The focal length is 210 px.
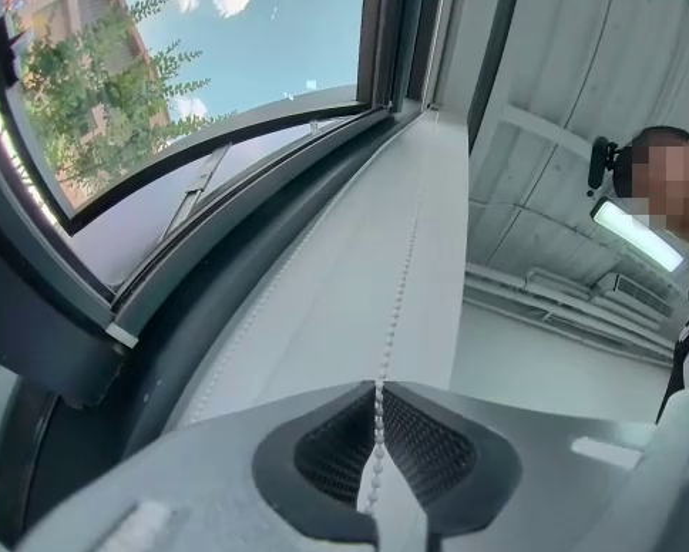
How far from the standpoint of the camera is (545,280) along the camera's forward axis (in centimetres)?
139.3

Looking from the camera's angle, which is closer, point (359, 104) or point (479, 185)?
point (359, 104)

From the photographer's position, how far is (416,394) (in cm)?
8.4

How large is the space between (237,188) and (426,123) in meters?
0.83

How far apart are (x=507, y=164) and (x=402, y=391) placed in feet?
5.76

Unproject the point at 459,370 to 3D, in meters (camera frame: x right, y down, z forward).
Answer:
(0.956, 0.812, 1.570)

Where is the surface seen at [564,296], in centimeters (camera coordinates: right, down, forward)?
(187.7, 17.8, 129.3)

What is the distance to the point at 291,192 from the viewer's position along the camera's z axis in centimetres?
29.0

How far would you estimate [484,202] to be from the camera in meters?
1.44

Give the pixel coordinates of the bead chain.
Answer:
[400,290]

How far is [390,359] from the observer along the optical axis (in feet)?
0.61

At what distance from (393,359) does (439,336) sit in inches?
2.11

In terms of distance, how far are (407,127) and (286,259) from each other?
2.246 ft

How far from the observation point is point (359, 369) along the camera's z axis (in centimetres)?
18.4

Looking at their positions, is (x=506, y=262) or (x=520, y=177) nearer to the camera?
(x=520, y=177)

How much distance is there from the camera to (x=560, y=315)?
138.0cm

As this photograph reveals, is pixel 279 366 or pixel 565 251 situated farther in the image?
pixel 565 251

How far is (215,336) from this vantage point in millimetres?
198
